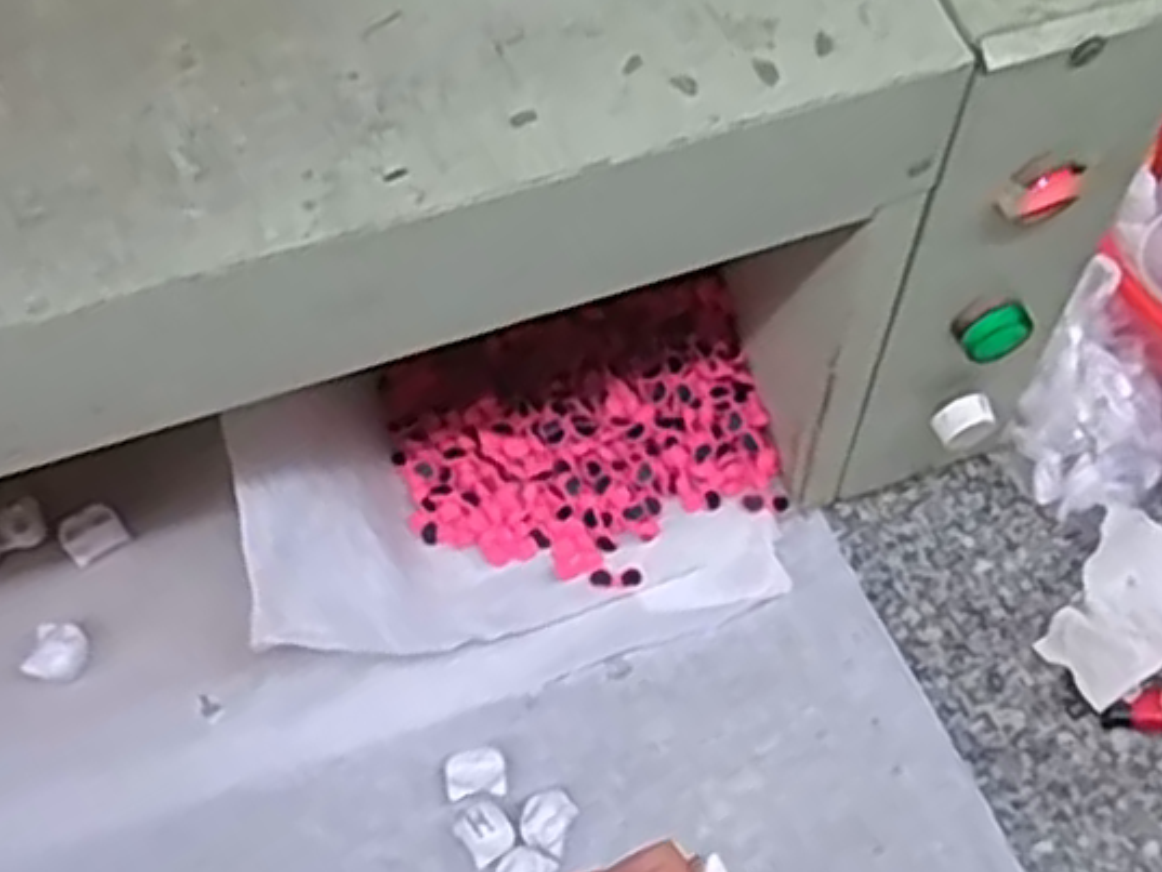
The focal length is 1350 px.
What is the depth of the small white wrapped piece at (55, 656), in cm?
57.9
